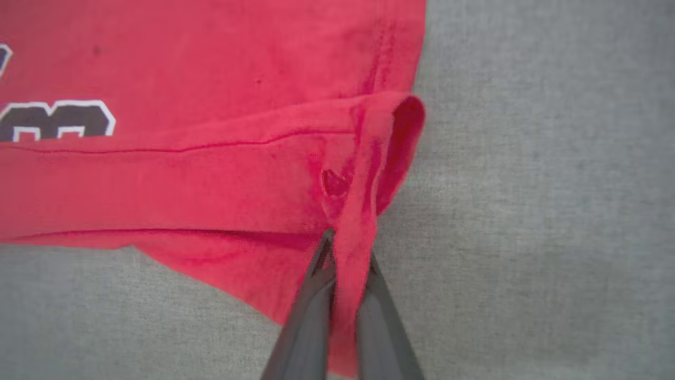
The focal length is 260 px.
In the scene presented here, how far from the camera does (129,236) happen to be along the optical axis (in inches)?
4.68

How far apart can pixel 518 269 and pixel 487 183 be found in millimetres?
36

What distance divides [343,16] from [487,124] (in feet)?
0.244

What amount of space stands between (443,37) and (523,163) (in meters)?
0.061

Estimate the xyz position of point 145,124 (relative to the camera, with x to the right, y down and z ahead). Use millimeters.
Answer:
(-89, -30, 120)

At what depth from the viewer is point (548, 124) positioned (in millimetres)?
101

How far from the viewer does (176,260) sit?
115 mm

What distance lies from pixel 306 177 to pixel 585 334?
0.412ft

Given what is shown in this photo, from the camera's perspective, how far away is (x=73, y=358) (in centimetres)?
13.2

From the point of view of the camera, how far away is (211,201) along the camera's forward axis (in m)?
0.113

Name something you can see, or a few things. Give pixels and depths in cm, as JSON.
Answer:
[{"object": "hem", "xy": [211, 173], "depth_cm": 11.4}]

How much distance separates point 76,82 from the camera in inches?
4.95

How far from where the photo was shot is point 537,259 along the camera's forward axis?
0.325 feet

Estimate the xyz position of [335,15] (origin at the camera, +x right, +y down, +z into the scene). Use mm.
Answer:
(0, -73, 109)

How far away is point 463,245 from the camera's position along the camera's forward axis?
10.3 cm
